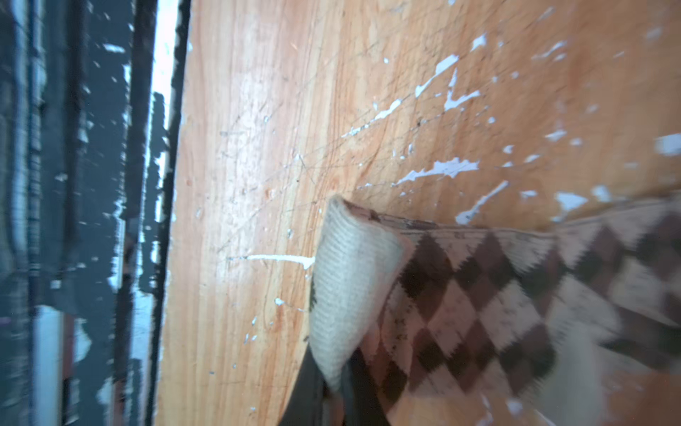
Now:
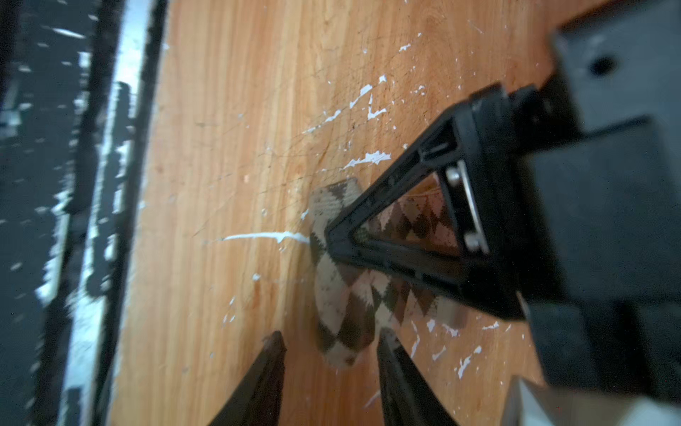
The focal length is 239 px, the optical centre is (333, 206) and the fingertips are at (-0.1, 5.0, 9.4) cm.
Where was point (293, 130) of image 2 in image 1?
[329, 133]
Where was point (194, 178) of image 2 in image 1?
[218, 192]
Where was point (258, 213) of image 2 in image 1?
[283, 234]
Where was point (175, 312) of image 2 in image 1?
[203, 320]
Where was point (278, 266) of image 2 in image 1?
[303, 294]
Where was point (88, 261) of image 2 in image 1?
[140, 262]
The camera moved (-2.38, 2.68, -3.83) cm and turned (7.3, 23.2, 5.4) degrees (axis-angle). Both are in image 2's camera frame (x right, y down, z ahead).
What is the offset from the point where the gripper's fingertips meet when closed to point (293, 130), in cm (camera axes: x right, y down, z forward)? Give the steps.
In image 1: (329, 133)
Lens distortion: small
With the camera's turn undone = (329, 133) rotated by (-7.3, -23.2, -5.4) degrees = (221, 166)
Shift in x = 221 - 293 = -72 px
Pixels from centre = 221 - 333 = -112 px
Depth = (focal length · move right - pixels from centre · move ahead) / shift = (239 · (-2.38) - (-112) · (-3.83)) / (-72) = (-568.82 - 428.96) / (-72) = -997.78 / (-72) = 13.9 cm
Right of the camera ≈ -2.3 cm
Down from the camera ≈ -4.1 cm
From the fingertips = (right, down, depth) - fingertips = (-2.3, -4.1, 13.9) - (-0.1, 5.0, 9.4) = (-2.2, -9.1, 4.5) cm
Would the fingertips close on that exact spot? no
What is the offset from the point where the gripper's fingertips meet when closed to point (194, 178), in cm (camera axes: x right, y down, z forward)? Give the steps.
In image 1: (218, 192)
Lens distortion: small
With the camera's turn undone = (218, 192) rotated by (-7.3, -23.2, -5.4) degrees = (59, 244)
Shift in x = 59 - 194 = -135 px
Pixels from centre = 59 - 333 = -274 px
Depth = (focal length · move right - pixels from centre · move ahead) / shift = (239 · (-2.38) - (-274) · (-3.83)) / (-135) = (-568.82 - 1049.42) / (-135) = -1618.24 / (-135) = 12.0 cm
Right of the camera = (x - centre x) · depth / focal length = (194 - 333) · 12.0 / 239 = -7.0 cm
Down from the camera = (y - centre y) · depth / focal length = (178 - 206) · 12.0 / 239 = -1.4 cm
From the fingertips = (right, down, depth) - fingertips = (-7.0, -1.4, 12.0) - (-0.1, 5.0, 9.4) = (-6.9, -6.4, 2.6) cm
Would the fingertips close on that exact spot? no
